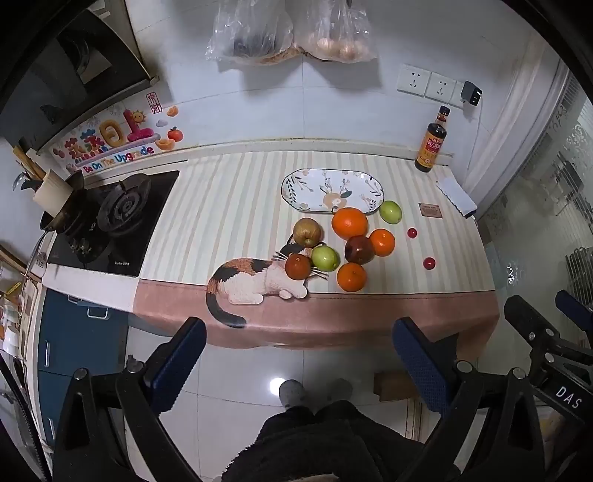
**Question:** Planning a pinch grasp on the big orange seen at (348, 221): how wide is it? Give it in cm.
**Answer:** 8.1 centimeters

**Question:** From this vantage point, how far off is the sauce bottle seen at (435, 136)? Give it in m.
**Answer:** 0.525 meters

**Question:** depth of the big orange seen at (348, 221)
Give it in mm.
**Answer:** 493 millimeters

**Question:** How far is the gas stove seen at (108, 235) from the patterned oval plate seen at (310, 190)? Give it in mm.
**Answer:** 683 millimeters

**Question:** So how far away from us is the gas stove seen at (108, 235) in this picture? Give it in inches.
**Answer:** 22.3 inches

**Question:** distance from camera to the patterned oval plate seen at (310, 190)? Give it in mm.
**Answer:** 608 millimeters

